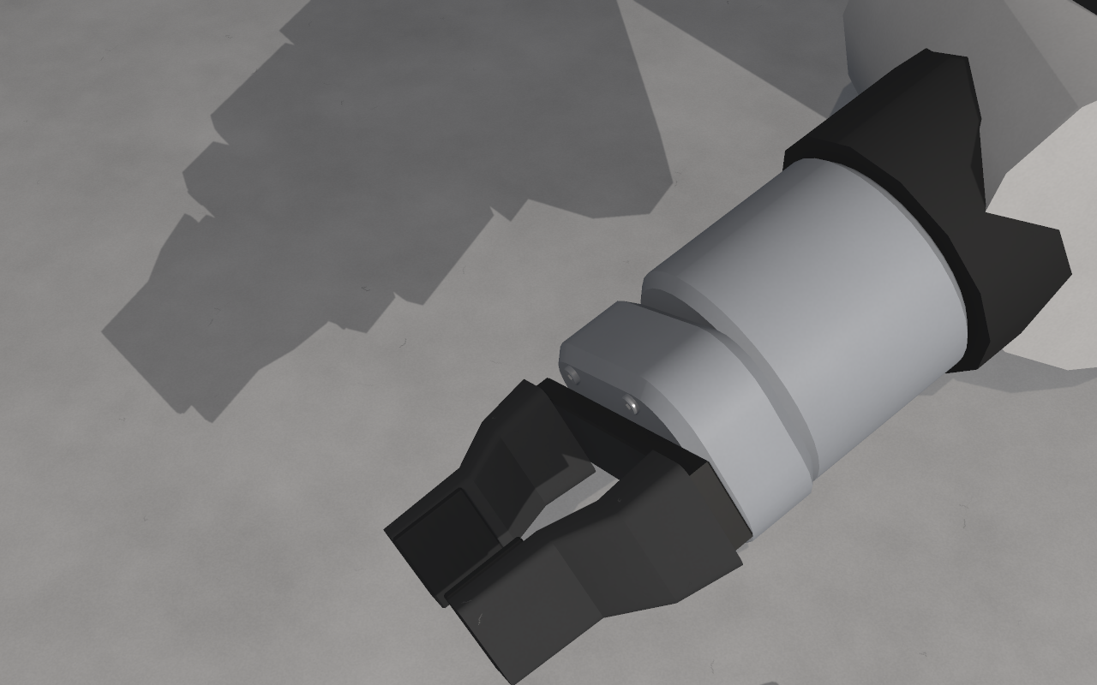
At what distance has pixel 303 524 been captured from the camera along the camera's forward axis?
47.8cm

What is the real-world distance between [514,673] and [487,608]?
17 millimetres

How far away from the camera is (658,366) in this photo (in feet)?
1.03

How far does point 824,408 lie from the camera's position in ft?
1.05

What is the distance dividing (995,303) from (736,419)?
0.238 ft

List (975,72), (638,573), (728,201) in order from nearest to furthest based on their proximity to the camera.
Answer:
(638,573) < (975,72) < (728,201)

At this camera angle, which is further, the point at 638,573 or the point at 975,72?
the point at 975,72

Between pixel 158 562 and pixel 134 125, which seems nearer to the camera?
pixel 158 562

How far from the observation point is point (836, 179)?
0.33 meters

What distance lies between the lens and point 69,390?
20.62 inches

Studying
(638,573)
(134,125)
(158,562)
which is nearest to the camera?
(638,573)

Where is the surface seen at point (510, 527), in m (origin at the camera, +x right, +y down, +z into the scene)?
(-0.010, 0.047, 0.357)

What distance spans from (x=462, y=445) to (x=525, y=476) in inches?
5.49

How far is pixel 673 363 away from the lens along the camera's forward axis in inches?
12.29

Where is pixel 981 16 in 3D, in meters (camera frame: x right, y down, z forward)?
(0.105, -0.079, 0.343)

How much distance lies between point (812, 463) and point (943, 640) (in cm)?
15.0

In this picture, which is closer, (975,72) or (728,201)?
(975,72)

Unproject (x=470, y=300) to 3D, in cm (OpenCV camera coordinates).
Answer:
(-3.1, -1.7, 55.7)

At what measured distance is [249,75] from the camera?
26.43 inches

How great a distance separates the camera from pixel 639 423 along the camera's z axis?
32.7cm

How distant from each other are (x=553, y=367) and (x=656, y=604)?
23.3 centimetres

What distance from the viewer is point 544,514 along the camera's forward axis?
0.48 metres

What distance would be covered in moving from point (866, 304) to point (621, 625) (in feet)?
0.55
